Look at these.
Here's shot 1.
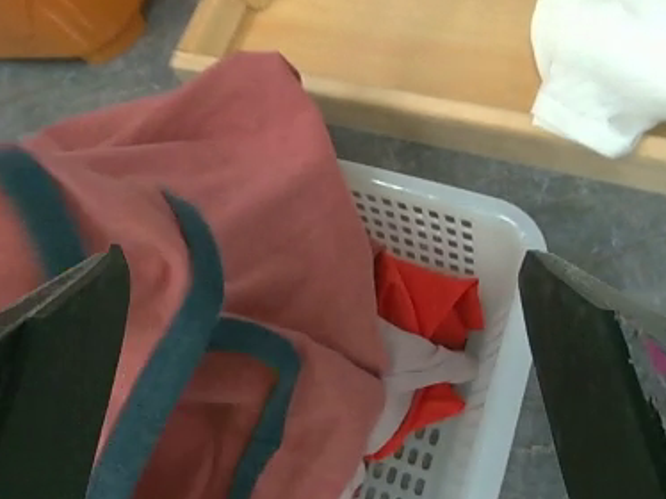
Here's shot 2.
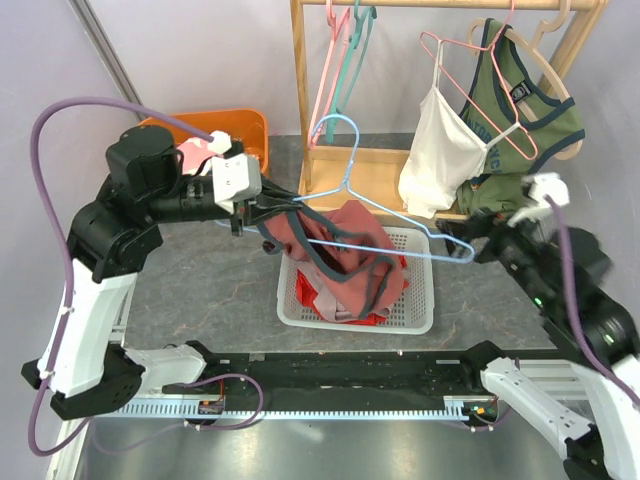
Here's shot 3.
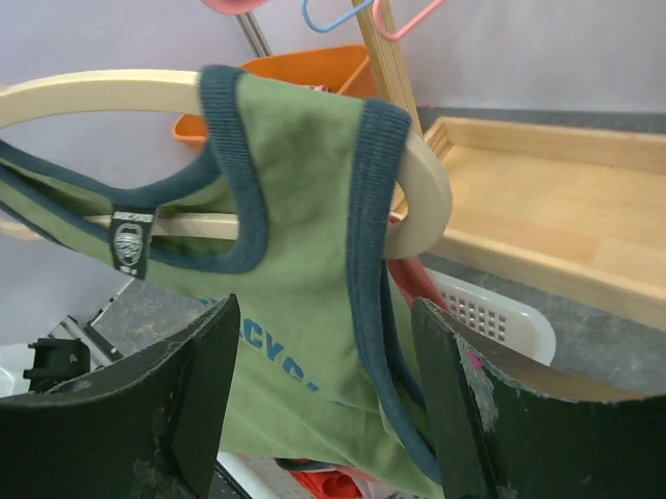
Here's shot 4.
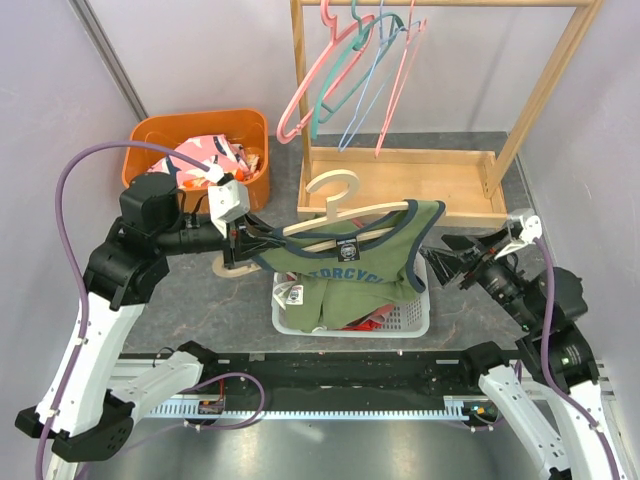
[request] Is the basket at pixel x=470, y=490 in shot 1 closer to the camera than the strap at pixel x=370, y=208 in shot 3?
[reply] no
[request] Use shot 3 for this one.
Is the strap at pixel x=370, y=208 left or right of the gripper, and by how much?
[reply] 1.6 cm right
